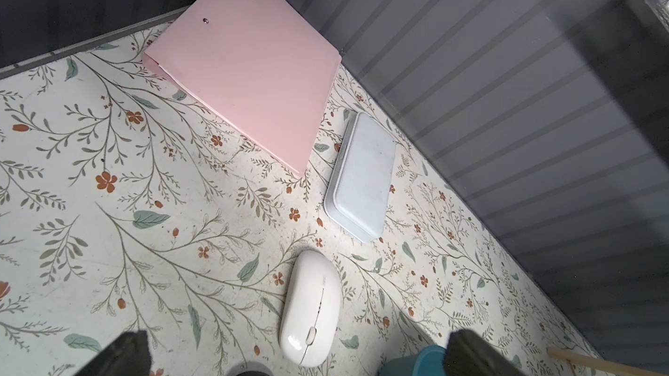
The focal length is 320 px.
Along where the gripper points, the separation between its tips and the pink folder is 41.0 centimeters.
Along where the gripper points, the separation between its tips and the white mouse is 18.1 centimeters.
The up/down move of the end effector in its own frame that lines it up with the pink folder is 2.0 centimeters up.
Compared with the fingertips, the white mouse sits off to the side by 2.2 centimeters to the right.
The side offset from the fingertips to the pink folder works out to 7.3 centimeters to the left.
